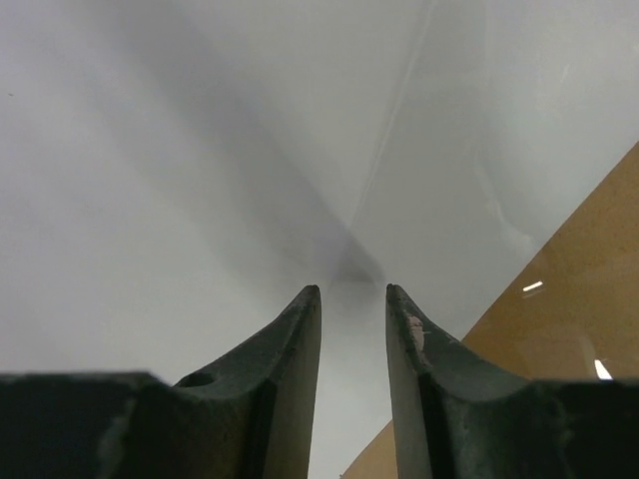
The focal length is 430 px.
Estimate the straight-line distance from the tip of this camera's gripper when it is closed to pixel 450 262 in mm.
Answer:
39

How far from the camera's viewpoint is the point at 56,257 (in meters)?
0.178

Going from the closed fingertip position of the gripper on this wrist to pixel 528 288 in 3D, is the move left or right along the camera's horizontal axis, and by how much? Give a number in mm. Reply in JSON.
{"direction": "right", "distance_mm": 66}

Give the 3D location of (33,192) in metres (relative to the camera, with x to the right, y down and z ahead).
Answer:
(-0.105, -0.018, 0.168)

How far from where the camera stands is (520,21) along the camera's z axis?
0.122 meters

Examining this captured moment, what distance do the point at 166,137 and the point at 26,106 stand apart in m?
0.049

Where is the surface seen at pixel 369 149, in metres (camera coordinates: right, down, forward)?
(0.017, -0.030, 0.143)

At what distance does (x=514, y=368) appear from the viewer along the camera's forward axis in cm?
16.6

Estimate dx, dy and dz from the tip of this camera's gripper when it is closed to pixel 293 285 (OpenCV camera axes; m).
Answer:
(-0.021, -0.001, 0.018)

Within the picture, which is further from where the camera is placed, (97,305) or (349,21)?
(97,305)

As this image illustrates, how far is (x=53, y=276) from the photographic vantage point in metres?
0.181

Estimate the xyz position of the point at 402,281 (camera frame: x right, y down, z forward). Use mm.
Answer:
(32, 16, 159)

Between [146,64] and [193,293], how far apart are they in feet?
0.276

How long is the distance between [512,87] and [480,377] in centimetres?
9.8

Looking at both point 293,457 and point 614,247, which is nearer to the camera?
point 293,457

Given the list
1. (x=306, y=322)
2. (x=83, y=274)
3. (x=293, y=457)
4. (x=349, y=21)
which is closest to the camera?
(x=293, y=457)

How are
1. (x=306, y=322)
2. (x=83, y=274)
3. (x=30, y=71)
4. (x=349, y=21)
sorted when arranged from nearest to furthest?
(x=306, y=322)
(x=349, y=21)
(x=30, y=71)
(x=83, y=274)

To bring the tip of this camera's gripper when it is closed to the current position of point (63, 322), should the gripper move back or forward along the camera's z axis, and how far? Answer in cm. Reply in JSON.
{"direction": "forward", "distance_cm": 4.1}

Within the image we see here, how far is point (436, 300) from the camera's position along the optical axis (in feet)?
0.525

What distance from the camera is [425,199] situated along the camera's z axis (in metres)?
0.147

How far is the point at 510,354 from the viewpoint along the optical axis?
164 mm

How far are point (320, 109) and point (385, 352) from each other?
0.097m

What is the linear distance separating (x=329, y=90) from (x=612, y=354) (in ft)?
0.478

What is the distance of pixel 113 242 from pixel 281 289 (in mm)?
66

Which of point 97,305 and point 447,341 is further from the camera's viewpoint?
point 97,305

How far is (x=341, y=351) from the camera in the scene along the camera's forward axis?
175 millimetres

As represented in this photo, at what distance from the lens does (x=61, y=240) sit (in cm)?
17.5
